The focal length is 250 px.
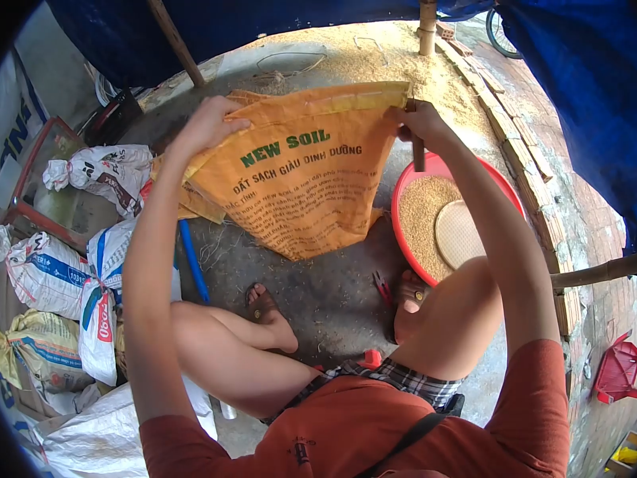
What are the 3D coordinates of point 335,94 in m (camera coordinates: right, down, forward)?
(0.022, -0.211, 0.312)

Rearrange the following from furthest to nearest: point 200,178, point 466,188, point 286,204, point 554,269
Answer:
point 554,269 → point 286,204 → point 200,178 → point 466,188

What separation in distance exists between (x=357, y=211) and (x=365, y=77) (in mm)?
834

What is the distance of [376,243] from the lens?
732mm

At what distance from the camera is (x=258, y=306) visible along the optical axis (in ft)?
2.194

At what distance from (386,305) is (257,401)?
1.559 ft

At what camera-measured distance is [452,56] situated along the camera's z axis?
0.937 metres

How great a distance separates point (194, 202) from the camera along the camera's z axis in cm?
81.2

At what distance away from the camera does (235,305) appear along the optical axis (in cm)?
71.3

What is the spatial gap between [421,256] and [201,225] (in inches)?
28.71

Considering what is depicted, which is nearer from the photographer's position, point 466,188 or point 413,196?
point 466,188

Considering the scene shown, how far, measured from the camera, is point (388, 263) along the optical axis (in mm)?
708

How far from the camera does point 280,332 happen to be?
1.912 ft

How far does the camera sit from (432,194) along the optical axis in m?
0.718

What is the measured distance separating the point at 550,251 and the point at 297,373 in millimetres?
966

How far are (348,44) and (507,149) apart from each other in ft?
3.417

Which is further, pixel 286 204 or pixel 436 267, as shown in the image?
pixel 436 267

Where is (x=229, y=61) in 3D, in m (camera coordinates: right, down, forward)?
(-0.559, -1.065, 1.120)

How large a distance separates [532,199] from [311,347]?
991mm

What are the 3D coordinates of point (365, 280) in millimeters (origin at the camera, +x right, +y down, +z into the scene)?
(141, 124, 716)

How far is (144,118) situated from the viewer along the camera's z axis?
1.100 meters

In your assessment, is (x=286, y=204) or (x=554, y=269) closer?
(x=286, y=204)

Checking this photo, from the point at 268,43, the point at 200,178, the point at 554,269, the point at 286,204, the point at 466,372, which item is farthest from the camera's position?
the point at 268,43
